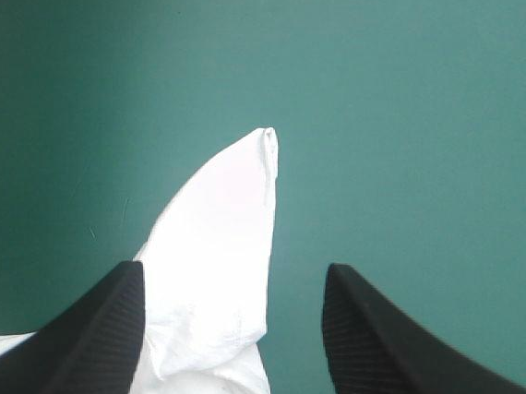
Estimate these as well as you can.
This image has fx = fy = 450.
teleop check: sideways distance from claw to the T-shirt at (221, 244)? [centimeters]
left: 0.9
Estimate the distance from the camera to the T-shirt at (221, 244). [centimeters] Digits only.
35.2
